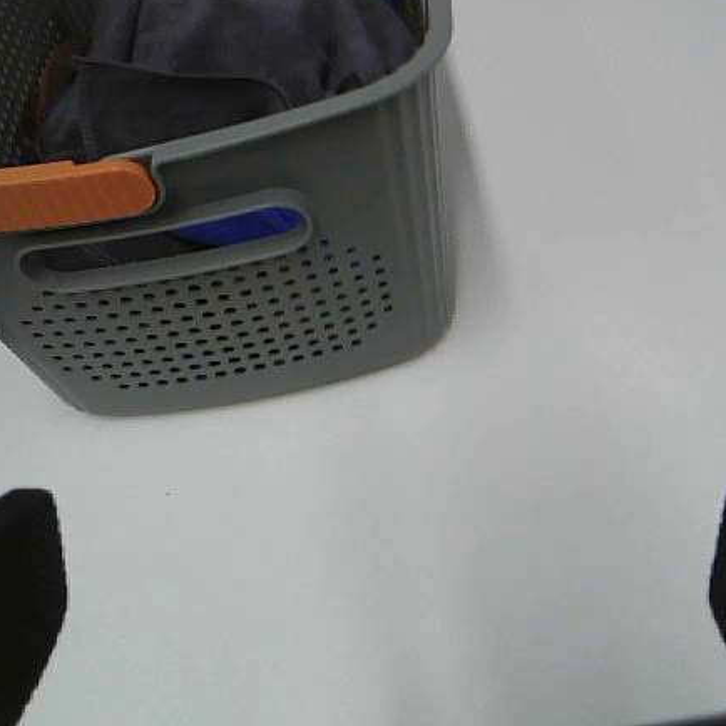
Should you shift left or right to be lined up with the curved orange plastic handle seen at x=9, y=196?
left
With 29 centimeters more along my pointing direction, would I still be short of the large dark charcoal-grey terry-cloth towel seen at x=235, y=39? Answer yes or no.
yes
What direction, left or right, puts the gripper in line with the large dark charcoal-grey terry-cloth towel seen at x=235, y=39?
left
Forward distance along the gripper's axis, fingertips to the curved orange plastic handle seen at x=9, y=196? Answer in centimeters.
19.3
